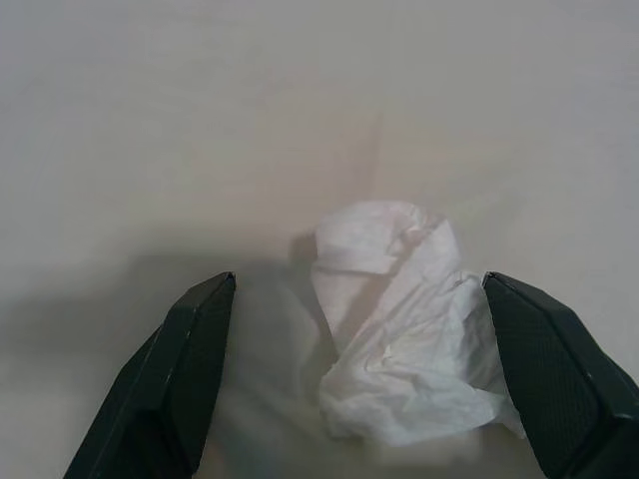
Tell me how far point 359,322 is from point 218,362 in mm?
31

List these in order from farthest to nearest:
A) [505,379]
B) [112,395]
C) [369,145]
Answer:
[369,145], [505,379], [112,395]

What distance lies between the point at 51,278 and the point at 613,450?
0.418 ft

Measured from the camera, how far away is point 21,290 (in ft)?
0.337

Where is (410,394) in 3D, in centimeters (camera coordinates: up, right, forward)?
(-3.2, 1.8, 8.1)

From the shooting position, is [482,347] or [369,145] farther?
[369,145]

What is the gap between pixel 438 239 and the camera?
0.312 feet

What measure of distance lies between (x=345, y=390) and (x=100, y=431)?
0.141 feet

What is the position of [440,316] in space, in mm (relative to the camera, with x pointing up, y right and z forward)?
(-18, 27, 91)

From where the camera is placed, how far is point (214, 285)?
8.9 cm

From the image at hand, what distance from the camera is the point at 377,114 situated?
14.5cm

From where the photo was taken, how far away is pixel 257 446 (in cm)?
8.6

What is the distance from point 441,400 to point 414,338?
1.3cm

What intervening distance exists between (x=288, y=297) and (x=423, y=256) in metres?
0.037

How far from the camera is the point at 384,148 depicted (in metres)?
0.137

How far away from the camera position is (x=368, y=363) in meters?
0.080

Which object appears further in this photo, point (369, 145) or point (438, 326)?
point (369, 145)

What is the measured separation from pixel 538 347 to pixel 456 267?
0.026m

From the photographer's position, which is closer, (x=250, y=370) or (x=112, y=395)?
(x=112, y=395)

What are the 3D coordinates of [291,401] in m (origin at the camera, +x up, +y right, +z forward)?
(-0.038, -0.007, 0.092)

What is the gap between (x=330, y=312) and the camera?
3.56 inches

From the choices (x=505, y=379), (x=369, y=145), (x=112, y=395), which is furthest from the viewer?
(x=369, y=145)

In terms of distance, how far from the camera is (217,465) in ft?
0.280
